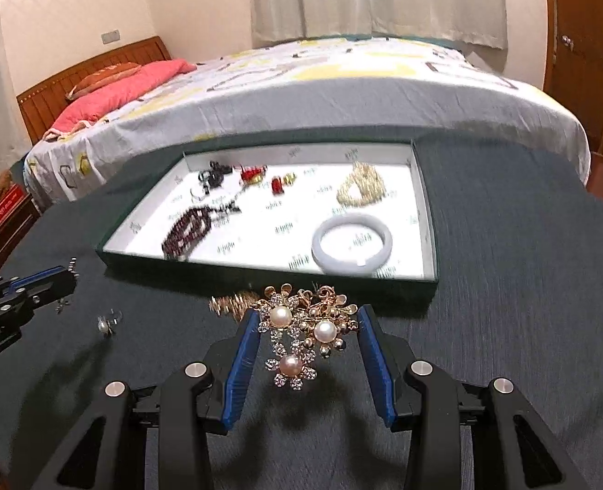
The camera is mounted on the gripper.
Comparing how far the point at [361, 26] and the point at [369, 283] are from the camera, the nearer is the point at [369, 283].
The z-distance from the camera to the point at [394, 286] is 6.9 inches.
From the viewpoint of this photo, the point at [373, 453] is 4.9 inches away.
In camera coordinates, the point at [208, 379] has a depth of 2.8 inches.
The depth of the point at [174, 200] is 13.9 inches.
